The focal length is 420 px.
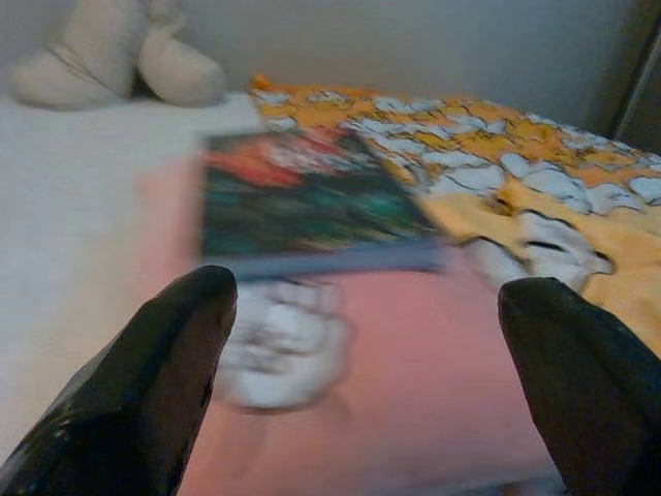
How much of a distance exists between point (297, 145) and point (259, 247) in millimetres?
152

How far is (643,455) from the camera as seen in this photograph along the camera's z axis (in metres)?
0.060

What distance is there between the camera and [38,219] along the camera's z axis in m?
0.481

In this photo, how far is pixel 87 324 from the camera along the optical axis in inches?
13.27

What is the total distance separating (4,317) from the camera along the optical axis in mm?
336

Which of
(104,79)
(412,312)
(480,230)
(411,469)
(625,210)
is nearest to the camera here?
(411,469)

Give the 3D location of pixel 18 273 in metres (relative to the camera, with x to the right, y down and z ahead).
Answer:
(-0.296, 0.023, 0.388)

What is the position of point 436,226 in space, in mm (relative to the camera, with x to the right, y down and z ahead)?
(60, -13, 246)

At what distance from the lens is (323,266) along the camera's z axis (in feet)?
0.684

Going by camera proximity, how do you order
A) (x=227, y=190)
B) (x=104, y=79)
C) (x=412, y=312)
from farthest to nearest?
(x=104, y=79) → (x=227, y=190) → (x=412, y=312)

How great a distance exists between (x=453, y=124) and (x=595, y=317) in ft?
3.580

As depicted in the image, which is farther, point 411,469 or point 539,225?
point 539,225

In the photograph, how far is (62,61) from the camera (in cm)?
91.3

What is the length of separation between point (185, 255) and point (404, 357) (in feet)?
0.377

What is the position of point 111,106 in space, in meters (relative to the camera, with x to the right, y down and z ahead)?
(-0.524, -0.333, 0.974)

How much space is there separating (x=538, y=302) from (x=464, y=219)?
0.383m

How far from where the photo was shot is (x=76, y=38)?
907mm

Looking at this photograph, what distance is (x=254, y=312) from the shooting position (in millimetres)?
188

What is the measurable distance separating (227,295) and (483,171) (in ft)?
2.438

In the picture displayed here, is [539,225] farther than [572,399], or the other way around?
[539,225]

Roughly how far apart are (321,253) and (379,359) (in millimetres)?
60

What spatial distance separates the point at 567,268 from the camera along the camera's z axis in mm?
417

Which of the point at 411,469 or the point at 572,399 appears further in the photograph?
the point at 411,469
